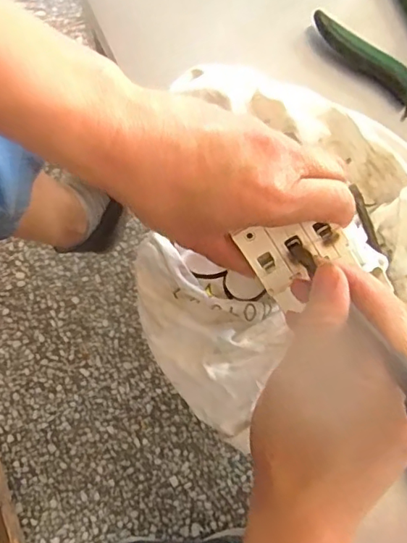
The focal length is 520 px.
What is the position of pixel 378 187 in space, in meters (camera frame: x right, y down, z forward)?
(0.127, -0.062, 0.394)

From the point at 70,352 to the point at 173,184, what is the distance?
596 mm

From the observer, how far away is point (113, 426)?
778 mm

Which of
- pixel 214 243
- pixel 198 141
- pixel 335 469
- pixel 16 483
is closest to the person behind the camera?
pixel 335 469

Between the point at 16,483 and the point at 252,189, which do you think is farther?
the point at 16,483

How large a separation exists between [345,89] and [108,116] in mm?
271

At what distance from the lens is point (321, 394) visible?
9.12 inches

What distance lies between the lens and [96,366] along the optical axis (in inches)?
31.19

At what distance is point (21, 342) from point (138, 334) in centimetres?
18.4

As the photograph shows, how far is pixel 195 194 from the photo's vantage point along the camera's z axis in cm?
25.4

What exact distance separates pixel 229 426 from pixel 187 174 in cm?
19.7

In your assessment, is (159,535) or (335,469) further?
(159,535)

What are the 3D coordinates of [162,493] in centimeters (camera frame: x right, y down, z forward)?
(-6.2, 32.5, 76.8)

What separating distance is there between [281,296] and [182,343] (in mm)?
84

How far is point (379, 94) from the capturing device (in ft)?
1.415

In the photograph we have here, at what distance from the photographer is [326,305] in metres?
0.247

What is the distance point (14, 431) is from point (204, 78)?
24.08 inches

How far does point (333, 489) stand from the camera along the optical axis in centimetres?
23.3

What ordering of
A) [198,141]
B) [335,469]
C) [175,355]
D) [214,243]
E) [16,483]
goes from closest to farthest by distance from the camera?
[335,469]
[198,141]
[214,243]
[175,355]
[16,483]

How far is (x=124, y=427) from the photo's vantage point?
78.0 cm

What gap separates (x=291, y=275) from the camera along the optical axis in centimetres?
30.1

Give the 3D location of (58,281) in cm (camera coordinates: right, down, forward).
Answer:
(-23.4, 1.5, 81.3)
